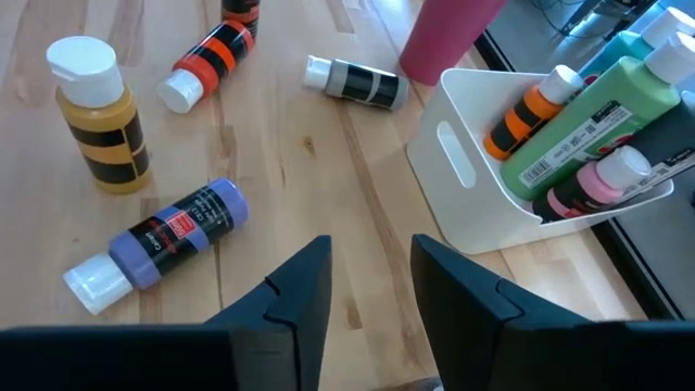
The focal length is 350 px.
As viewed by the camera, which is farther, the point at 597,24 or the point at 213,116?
the point at 597,24

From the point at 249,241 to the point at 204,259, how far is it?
0.100 ft

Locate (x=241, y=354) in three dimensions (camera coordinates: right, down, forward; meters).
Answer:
(-0.011, 0.017, 0.037)

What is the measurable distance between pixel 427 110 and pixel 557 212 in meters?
0.141

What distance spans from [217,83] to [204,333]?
0.289 m

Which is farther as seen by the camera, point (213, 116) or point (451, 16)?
point (451, 16)

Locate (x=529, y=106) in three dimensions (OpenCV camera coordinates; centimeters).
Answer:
(16.6, -7.7, 31.6)

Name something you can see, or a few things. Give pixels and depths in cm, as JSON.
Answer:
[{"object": "white flip cap", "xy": [87, 72], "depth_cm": 15.9}, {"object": "lilac bottle", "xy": [163, 244], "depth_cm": 19.4}]

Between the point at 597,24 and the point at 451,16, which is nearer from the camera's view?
the point at 451,16

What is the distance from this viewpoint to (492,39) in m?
0.476

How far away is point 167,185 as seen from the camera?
246 mm

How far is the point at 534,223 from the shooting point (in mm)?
233

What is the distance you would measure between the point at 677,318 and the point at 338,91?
357mm

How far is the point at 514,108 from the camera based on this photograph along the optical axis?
0.334 meters

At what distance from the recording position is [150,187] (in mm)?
241

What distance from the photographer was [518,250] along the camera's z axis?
31.3 centimetres

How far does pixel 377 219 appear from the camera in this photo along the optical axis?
0.935 feet

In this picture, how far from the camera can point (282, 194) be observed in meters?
0.270
